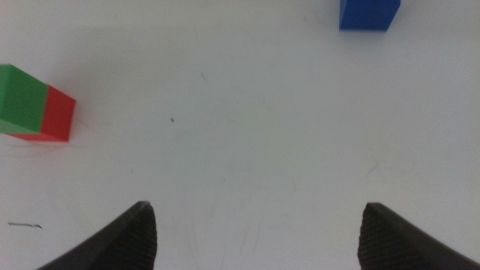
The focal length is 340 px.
gripper tip distance to the green cube near <22, 89>:
29.3 cm.
L/R of the blue cube near <365, 14> w.r.t. gripper:
Right.
forward gripper travel left to the blue cube near <365, 14>:
26.6 cm.
